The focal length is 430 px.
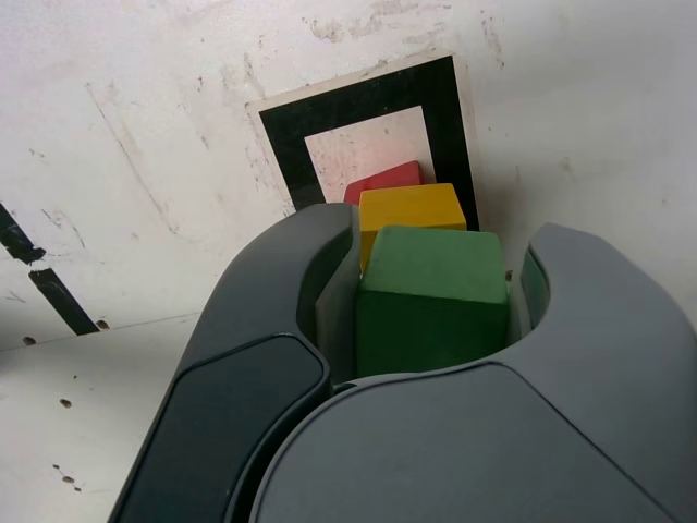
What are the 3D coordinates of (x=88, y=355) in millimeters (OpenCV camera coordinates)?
(-191, 70, 315)

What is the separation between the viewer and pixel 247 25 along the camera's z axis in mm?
188

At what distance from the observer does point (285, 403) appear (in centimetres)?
6.5

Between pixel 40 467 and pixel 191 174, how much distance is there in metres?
0.361

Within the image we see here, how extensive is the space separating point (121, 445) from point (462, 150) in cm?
37.1

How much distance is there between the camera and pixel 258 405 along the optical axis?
0.065 meters

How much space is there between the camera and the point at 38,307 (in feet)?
0.961

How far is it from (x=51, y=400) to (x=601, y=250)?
410 millimetres

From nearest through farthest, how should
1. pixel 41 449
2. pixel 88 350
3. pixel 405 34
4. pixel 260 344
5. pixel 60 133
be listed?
pixel 260 344, pixel 405 34, pixel 60 133, pixel 88 350, pixel 41 449

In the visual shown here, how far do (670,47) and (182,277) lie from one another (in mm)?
276

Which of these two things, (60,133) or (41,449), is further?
(41,449)

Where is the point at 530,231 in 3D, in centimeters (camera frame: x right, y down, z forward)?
(10.0, -1.7, 22.9)

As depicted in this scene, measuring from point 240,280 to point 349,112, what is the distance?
0.141m

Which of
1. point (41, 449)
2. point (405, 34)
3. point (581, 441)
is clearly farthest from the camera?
point (41, 449)

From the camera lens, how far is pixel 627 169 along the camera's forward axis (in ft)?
0.679

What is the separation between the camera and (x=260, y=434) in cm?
6.2

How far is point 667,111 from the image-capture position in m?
0.192

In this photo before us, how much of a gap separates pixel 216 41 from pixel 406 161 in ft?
0.346

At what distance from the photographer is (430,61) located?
19.0cm

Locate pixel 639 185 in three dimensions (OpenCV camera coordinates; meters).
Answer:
(0.147, -0.038, 0.211)

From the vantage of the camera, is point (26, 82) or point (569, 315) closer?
point (569, 315)

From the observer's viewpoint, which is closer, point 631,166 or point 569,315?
point 569,315

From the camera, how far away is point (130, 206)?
24.4cm
